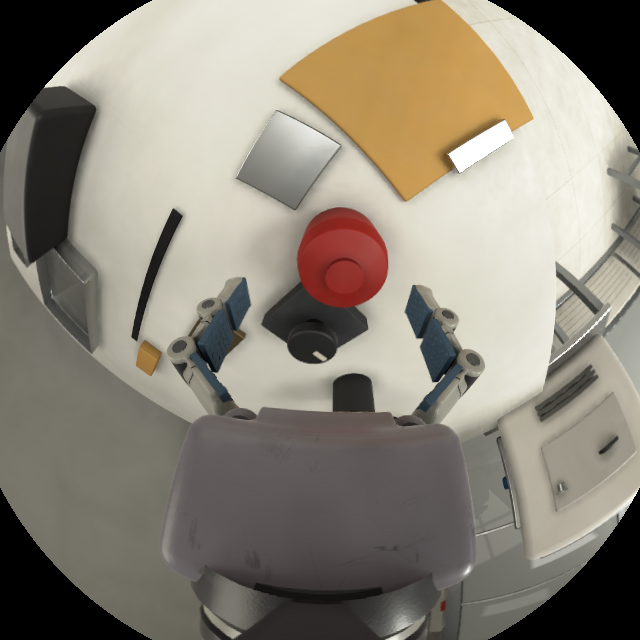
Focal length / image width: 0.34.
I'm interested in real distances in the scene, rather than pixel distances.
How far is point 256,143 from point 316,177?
8.4cm

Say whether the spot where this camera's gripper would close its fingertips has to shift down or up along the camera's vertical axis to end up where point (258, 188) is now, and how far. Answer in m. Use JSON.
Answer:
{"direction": "up", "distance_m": 0.141}

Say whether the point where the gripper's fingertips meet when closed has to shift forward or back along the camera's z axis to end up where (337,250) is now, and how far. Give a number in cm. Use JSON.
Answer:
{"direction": "forward", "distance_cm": 5.4}

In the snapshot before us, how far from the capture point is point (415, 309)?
0.412 ft

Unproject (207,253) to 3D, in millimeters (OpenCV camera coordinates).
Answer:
(-169, -100, 286)

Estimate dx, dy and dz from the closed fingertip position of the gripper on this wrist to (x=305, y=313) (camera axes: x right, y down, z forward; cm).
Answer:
(-2.7, 0.8, 17.5)

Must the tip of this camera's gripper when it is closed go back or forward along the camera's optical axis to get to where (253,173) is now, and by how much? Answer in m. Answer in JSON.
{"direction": "forward", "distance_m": 0.070}

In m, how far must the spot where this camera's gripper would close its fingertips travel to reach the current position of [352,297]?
0.093

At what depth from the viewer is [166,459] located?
710mm

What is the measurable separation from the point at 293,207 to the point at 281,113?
0.121m

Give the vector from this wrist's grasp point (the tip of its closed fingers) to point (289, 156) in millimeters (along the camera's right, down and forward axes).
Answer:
(-40, -168, 58)

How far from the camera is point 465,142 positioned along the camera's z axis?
0.152m

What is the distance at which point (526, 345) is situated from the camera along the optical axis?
15.14 inches

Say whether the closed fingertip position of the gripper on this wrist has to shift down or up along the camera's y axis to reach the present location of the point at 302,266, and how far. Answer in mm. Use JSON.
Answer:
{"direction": "up", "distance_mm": 35}

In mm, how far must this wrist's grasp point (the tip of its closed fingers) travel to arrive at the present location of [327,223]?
93

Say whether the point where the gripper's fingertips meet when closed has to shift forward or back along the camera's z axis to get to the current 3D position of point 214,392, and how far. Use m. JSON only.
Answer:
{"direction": "back", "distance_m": 0.069}

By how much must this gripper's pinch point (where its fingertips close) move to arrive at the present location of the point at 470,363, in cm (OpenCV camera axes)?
(6.0, 3.6, -6.0)

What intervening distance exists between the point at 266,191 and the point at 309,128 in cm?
9.2

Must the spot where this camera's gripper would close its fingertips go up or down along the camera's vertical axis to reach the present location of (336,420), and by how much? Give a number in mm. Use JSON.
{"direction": "down", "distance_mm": 44}

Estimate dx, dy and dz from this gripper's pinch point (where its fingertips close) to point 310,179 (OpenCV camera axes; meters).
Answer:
(-0.017, -0.144, 0.076)
